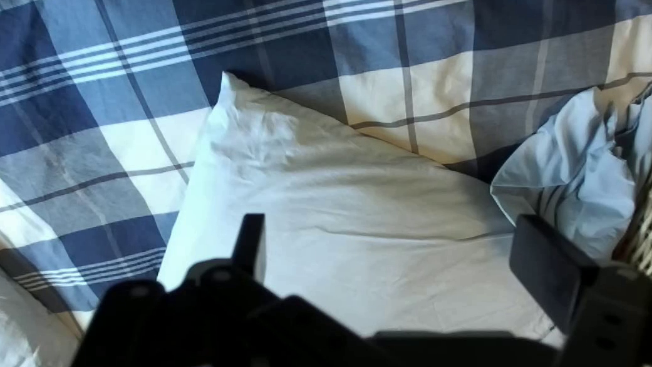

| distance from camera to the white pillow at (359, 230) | 60.0 centimeters |
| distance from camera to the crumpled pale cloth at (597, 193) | 62.3 centimeters |
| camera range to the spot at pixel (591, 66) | 55.8 centimeters |
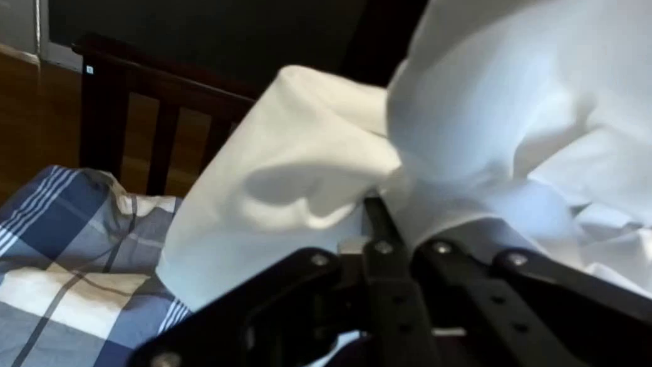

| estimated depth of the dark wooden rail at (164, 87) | 80.4 centimeters |
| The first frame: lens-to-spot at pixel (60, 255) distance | 68.1 centimeters |
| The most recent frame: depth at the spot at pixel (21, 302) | 55.3 centimeters |
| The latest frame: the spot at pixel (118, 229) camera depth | 72.7 centimeters |
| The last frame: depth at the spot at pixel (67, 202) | 67.5 centimeters |
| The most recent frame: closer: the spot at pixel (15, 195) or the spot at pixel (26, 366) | The spot at pixel (26, 366) |
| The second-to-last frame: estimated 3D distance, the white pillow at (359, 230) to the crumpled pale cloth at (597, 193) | 31.5 centimeters |
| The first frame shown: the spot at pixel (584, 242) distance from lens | 61.4 centimeters |
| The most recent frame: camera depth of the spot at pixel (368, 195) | 16.8 centimeters |
